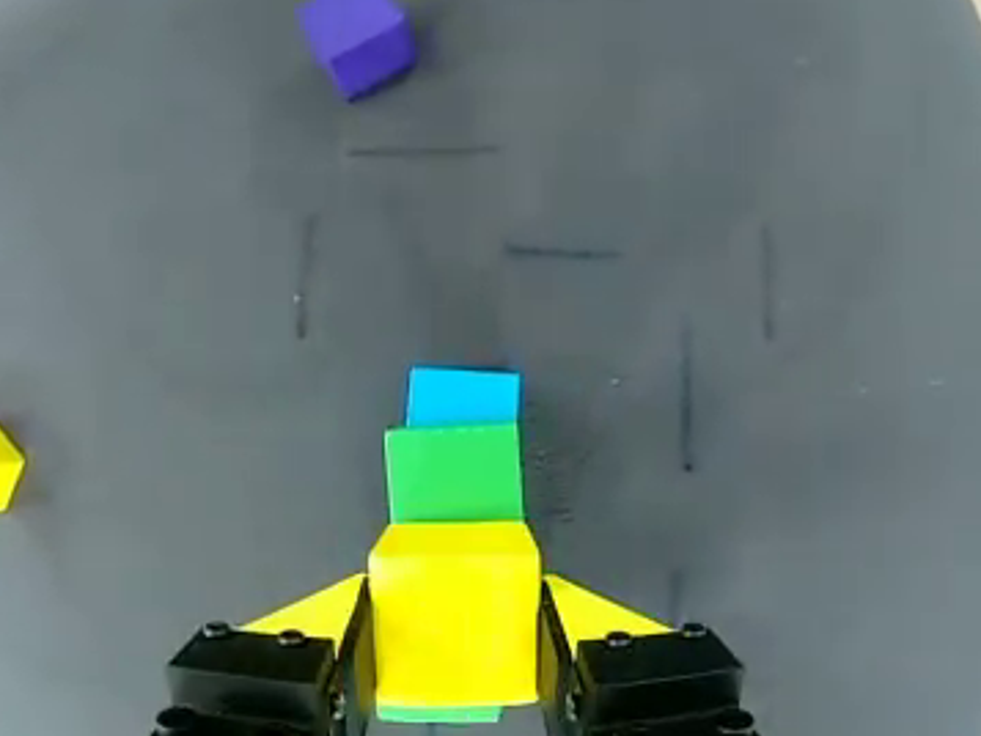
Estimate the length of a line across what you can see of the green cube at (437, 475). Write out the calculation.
Real span ≈ 3.0 cm
Endpoints: (389, 478), (521, 471)
Apparent span = sqrt((521 - 389)^2 + (478 - 471)^2) = 132 px
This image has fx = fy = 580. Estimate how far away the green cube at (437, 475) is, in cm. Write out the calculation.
Depth = focal length * real span / apparent span = 580 * 3.0 / 132 = 13.2 cm
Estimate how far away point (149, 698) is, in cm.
18.4
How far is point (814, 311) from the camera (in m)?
0.19
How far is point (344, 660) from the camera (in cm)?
7.7
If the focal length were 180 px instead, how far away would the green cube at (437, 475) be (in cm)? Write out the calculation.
Depth = focal length * real span / apparent span = 180 * 3.0 / 132 = 4.1 cm
